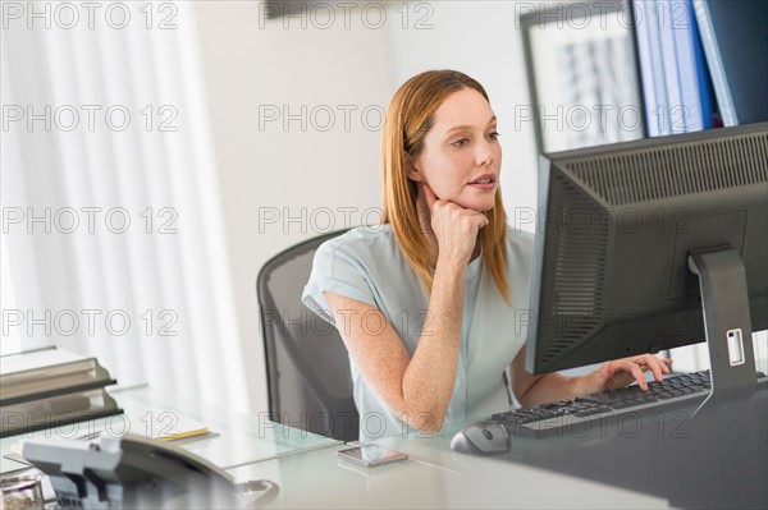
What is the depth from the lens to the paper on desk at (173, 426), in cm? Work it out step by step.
Edge pixels: (127, 421), (210, 431)
True size across the view ≈ 11.9 cm
Size in pixels = √((210 − 127)² + (431 − 421)²) = 84 px
Focal length ≈ 1950 px
Depth = focal length × true size ÷ size in pixels = 1950 × 11.9 ÷ 84 = 276.2 cm
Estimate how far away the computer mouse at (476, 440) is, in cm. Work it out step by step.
Edge pixels: (450, 440), (510, 440)
True size across the view ≈ 7.3 cm
Size in pixels = 510 − 450 = 60 px
Depth = focal length × true size ÷ size in pixels = 1950 × 7.3 ÷ 60 = 237.2 cm
